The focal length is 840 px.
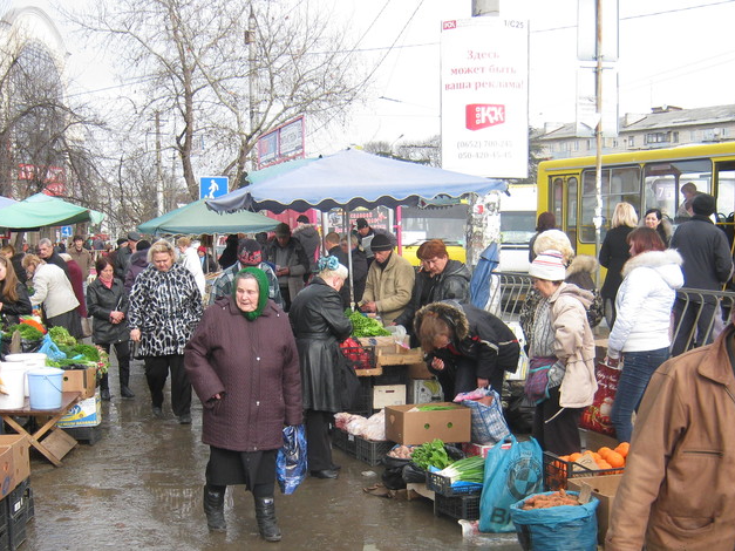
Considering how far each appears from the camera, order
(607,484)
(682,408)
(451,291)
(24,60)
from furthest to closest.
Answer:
(24,60) > (451,291) > (607,484) > (682,408)

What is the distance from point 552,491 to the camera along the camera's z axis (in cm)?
537

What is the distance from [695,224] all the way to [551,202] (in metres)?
9.42

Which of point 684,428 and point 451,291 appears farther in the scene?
point 451,291

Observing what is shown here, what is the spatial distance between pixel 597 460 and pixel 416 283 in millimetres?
3684

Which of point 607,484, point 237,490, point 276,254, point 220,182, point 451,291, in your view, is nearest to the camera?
point 607,484

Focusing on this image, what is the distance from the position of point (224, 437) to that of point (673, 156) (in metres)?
11.9

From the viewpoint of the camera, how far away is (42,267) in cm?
1102

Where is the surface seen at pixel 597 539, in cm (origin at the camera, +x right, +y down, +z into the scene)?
(133, 153, 490)

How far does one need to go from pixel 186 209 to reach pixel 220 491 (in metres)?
9.84

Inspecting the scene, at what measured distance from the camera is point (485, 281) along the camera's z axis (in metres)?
9.43

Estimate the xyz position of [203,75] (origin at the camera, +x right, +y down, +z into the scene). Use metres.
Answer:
(-3.94, -4.80, 20.15)

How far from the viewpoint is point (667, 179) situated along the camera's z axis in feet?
49.9

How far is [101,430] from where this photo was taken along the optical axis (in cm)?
882

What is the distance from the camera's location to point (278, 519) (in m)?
6.08

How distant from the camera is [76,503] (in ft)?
21.2

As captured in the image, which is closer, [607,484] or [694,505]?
[694,505]

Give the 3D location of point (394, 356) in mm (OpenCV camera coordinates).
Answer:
(260, 788, 8147)

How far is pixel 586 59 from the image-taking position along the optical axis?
13773mm

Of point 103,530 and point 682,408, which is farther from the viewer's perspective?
point 103,530

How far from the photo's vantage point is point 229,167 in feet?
71.7

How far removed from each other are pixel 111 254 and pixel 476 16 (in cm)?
1030

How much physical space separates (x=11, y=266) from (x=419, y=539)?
7.26m
